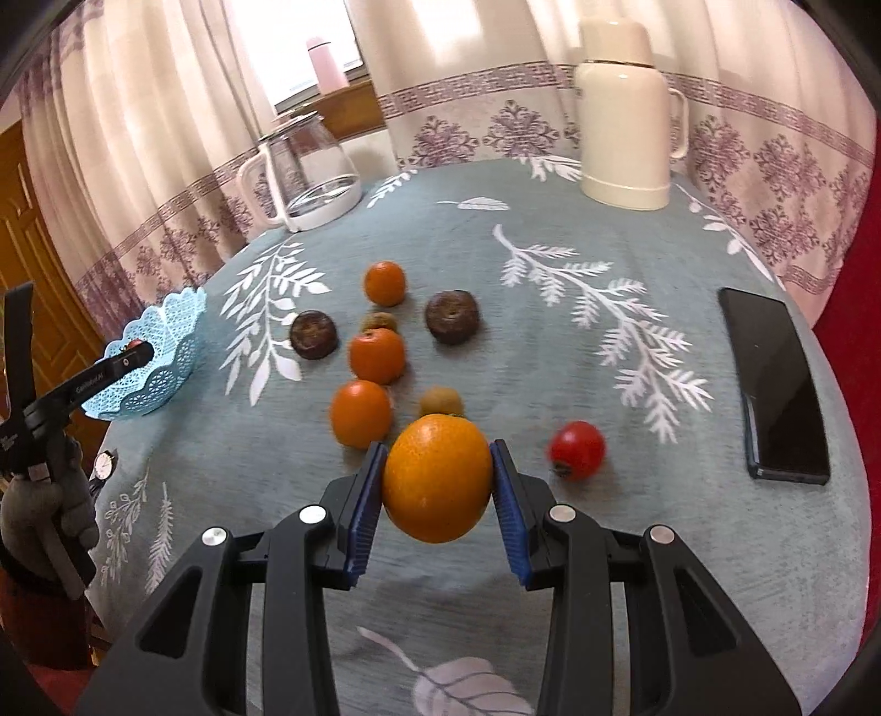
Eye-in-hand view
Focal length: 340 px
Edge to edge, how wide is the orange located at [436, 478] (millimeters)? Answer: 34
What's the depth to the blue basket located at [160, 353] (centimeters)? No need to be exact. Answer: 35
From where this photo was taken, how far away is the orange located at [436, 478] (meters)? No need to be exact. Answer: 0.09
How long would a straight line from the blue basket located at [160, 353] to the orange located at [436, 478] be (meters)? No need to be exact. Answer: 0.46
